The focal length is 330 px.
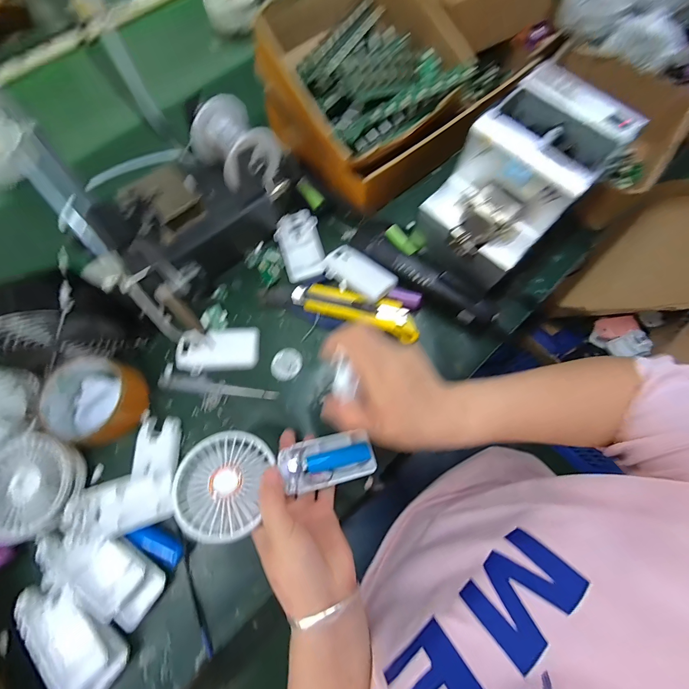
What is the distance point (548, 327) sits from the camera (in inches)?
28.76

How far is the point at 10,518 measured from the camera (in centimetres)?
30.9

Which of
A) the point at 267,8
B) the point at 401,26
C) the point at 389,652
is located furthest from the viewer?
the point at 401,26

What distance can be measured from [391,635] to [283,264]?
1.291 feet

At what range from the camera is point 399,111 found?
0.394 m

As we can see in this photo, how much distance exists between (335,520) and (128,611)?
20.7cm

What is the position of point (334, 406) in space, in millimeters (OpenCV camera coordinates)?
(-8, 50, 261)

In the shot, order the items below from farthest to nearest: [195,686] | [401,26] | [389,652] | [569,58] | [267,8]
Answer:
[195,686], [569,58], [401,26], [267,8], [389,652]

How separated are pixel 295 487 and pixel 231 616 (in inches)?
5.42

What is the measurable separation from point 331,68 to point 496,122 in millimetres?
200

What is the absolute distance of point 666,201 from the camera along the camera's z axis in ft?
2.625

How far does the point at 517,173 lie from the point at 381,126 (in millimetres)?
178

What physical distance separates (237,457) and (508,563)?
23.7cm

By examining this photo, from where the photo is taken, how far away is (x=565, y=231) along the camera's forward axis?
442 millimetres

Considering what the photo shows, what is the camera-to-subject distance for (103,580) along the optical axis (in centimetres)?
30.2

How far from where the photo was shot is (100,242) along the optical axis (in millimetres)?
237

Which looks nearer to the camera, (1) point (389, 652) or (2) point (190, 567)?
(1) point (389, 652)

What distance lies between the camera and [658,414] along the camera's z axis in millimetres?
264

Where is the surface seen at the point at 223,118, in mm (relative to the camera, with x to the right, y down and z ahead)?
(-125, -233, 337)

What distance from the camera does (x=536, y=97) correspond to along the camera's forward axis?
332 mm

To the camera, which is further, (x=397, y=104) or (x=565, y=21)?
(x=565, y=21)

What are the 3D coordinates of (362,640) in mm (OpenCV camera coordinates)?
(15, 238, 262)

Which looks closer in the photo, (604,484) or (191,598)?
(604,484)
